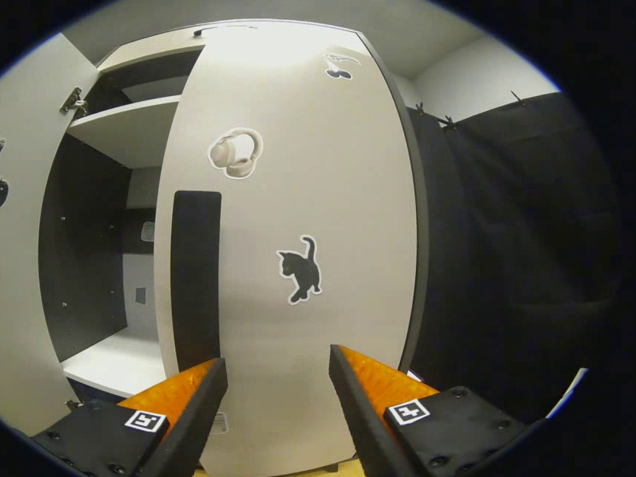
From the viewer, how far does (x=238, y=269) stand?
0.584 ft

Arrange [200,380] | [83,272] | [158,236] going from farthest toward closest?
[83,272] > [158,236] > [200,380]

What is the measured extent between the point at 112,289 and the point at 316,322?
522 mm

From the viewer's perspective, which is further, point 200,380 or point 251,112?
point 251,112

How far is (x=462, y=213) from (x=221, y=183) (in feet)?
3.761

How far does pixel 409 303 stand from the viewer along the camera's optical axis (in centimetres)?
22.0

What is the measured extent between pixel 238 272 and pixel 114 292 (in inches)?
19.26

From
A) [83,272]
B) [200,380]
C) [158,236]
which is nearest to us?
[200,380]

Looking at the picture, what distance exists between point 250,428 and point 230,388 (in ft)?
0.250

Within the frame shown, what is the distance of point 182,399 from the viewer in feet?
0.233

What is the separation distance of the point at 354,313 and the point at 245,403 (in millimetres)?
149

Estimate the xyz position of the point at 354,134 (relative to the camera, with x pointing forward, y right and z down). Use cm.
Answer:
(22.0, 4.3, -12.2)

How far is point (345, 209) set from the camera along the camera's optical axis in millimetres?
209

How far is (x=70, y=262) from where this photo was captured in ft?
0.783

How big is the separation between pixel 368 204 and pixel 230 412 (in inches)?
10.76

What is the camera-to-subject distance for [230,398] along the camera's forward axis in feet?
0.543

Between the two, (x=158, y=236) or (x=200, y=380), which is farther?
(x=158, y=236)

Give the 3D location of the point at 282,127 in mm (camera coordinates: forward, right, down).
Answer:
(200, -28, -121)

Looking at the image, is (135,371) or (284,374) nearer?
(284,374)

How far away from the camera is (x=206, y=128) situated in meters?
0.179

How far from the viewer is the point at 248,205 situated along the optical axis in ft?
0.606

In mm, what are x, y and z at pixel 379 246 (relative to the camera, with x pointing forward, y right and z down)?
(215, 58, 8)

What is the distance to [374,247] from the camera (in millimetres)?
213
